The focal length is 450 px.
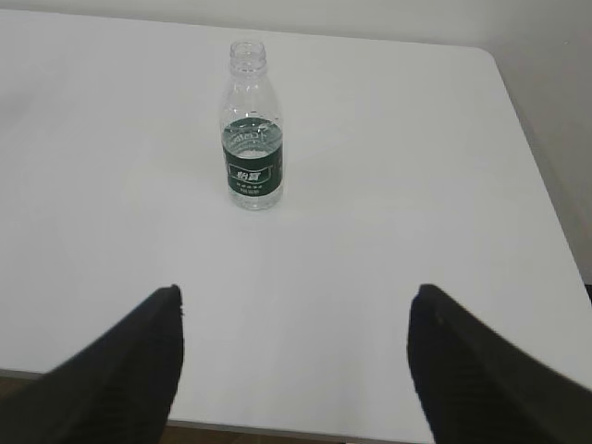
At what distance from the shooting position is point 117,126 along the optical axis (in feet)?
1.844

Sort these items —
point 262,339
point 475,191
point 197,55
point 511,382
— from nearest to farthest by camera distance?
point 511,382
point 262,339
point 475,191
point 197,55

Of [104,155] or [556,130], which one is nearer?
[104,155]

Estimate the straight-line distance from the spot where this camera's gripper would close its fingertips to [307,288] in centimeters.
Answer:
31.2

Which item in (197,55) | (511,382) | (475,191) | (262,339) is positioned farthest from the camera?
(197,55)

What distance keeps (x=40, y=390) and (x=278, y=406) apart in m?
0.313

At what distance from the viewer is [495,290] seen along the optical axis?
436 mm

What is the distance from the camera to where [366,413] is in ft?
1.172

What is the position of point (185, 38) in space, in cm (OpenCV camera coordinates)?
(-17.2, -25.5, 69.7)

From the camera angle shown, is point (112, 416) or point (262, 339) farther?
point (262, 339)

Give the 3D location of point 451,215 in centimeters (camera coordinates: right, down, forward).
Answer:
(16.7, 1.0, 49.5)

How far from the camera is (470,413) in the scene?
8.5 centimetres

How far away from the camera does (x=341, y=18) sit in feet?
2.357

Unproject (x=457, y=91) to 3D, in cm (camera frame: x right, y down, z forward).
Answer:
(22.5, -16.2, 64.5)

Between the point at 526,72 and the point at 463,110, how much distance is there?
21.3 cm

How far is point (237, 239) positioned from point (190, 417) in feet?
0.563

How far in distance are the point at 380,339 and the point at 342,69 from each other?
414 mm

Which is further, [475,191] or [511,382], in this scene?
[475,191]

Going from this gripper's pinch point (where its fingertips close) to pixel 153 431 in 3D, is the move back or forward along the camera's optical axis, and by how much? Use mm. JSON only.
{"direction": "back", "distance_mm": 24}

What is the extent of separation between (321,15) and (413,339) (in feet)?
2.260

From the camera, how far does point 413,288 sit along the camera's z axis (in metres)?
0.433

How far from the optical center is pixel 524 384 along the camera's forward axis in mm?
73

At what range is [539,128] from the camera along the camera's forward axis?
0.821 meters

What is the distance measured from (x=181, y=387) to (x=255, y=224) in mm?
174

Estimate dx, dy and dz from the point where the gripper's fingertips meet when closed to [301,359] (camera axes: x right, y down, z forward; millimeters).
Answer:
(4, 104, 262)

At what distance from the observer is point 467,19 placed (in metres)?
0.697

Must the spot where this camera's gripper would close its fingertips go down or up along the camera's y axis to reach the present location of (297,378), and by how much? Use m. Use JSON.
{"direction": "down", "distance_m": 0.116}
